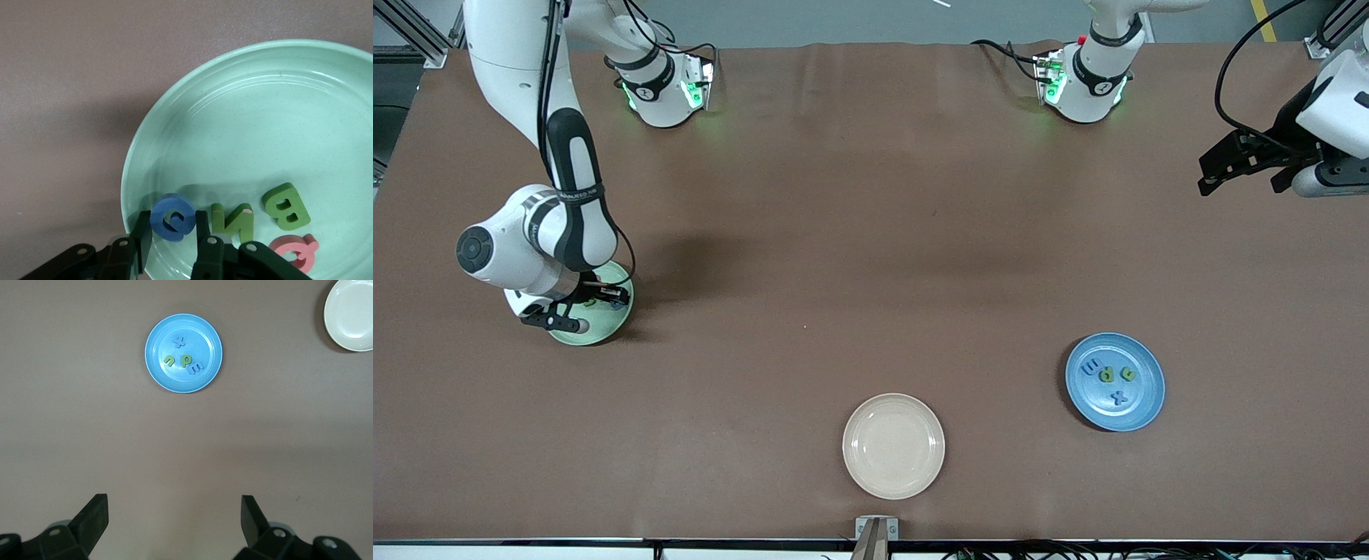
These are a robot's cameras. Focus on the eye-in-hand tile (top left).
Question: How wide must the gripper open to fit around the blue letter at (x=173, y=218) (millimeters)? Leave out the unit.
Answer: 30

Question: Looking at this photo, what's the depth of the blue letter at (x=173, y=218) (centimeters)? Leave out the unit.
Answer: 14.2

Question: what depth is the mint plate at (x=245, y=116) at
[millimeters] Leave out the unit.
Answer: 148

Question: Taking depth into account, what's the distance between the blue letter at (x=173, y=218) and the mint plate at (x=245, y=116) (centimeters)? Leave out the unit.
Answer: 8.0

